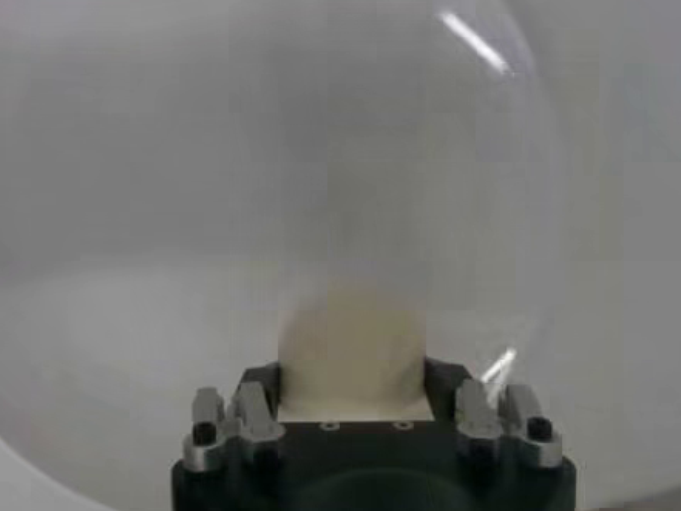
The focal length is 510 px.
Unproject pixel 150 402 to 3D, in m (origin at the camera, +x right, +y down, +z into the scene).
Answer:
(-0.092, 0.071, 0.244)

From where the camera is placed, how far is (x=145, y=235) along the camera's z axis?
23.7 cm

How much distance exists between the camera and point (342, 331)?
8.65 inches

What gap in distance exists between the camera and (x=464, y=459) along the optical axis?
0.15m

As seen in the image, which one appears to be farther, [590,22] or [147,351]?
[590,22]

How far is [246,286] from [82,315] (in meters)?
0.08

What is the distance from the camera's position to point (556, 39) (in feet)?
0.94

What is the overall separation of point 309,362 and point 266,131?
0.11m

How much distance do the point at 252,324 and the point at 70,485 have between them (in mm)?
113

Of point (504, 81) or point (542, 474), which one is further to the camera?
point (504, 81)

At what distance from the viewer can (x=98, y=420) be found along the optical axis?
0.24 m

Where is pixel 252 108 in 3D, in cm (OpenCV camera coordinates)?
(-4.3, -7.1, 24.4)

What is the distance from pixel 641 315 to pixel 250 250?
247mm

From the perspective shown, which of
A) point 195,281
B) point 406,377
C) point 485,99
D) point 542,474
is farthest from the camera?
point 485,99

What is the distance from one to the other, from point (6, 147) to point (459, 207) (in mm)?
219

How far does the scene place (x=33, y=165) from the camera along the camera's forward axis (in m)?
0.22

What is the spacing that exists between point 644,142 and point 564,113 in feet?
0.20

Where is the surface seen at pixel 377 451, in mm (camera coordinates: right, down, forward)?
(11, 58, 151)

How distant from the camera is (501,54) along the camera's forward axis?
10.72 inches

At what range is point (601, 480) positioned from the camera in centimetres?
32.6

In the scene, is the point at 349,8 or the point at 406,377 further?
the point at 349,8

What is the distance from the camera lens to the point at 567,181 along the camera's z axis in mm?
296

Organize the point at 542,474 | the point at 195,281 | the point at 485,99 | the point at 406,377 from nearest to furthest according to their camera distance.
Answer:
the point at 542,474
the point at 406,377
the point at 195,281
the point at 485,99
